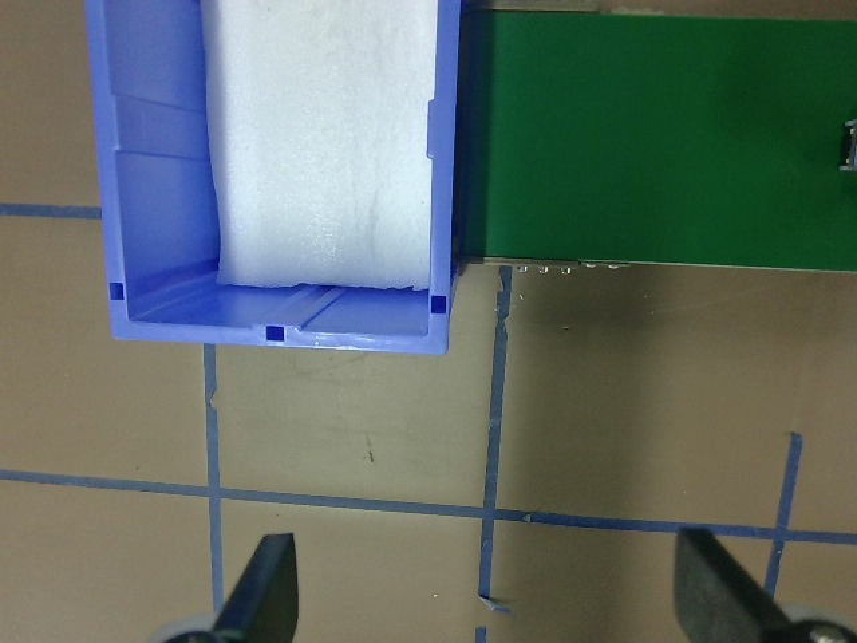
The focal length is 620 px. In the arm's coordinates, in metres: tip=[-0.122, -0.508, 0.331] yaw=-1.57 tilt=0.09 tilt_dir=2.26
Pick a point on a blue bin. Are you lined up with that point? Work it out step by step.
Blue bin: pixel (147, 56)
Going straight down, the gripper lands at: (481, 322)
Offset right in the image: about -0.199 m
Offset up in the image: about 0.182 m
Image right, in the arm's axes = (cos(yaw), sin(yaw)) = (cos(-1.57), sin(-1.57)) = (0.001, -1.000)
Image up, in the arm's axes = (-sin(yaw), cos(yaw)) = (1.000, 0.001)
Move = offset right * image right + offset up * image up = -0.199 * (0.001, -1.000) + 0.182 * (1.000, 0.001) = (0.182, 0.199) m
New position = tip + move = (-0.122, -0.508) + (0.182, 0.199) = (0.060, -0.309) m
Distance to move = sqrt(0.182^2 + 0.199^2) = 0.270 m
Lined up (within 0.02 m)? 0.270 >= 0.02, so no
